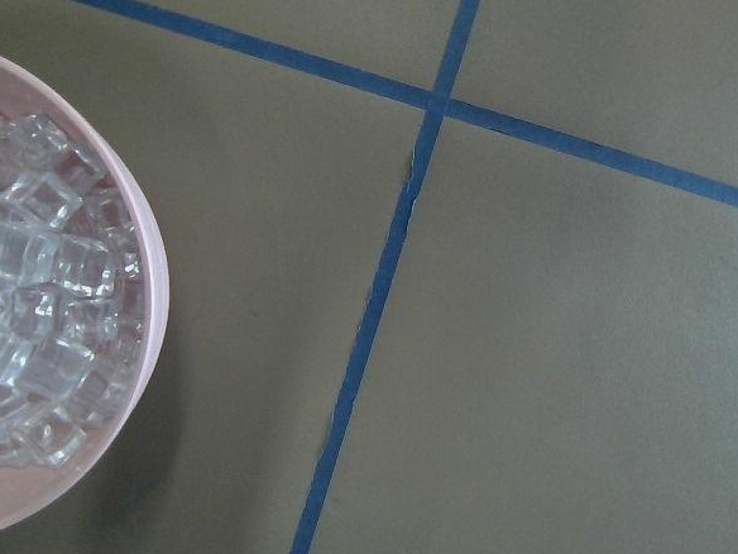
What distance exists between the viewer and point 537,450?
12.71 inches

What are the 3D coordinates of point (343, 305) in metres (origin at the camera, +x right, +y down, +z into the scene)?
(-0.014, 0.016, 0.321)

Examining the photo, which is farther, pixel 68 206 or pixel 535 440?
pixel 535 440

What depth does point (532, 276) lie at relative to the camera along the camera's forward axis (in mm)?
319

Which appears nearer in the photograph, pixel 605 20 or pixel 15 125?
pixel 15 125

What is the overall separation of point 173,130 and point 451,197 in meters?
0.155

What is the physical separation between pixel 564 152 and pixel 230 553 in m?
0.289

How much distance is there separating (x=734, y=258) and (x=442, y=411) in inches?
7.14

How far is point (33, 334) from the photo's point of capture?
10.38 inches

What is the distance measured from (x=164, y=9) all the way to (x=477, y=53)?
169 mm

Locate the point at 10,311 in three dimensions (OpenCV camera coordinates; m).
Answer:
(-0.159, 0.015, 0.262)

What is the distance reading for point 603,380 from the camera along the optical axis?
320 mm

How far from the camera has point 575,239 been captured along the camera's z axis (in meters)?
0.317

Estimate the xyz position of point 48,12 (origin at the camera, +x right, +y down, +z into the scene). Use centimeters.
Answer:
(-17.2, -14.2, 31.8)

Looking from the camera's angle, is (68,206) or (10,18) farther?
(10,18)

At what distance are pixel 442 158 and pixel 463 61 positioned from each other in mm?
53

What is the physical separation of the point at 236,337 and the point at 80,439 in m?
0.090

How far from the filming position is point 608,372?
320 millimetres

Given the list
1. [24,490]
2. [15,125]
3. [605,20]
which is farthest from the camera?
[605,20]

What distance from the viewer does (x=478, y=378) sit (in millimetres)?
322

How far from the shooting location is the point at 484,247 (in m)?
0.318

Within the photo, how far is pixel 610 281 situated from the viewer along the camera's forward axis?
31.8 centimetres

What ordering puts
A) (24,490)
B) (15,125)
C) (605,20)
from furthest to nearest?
(605,20) > (15,125) > (24,490)
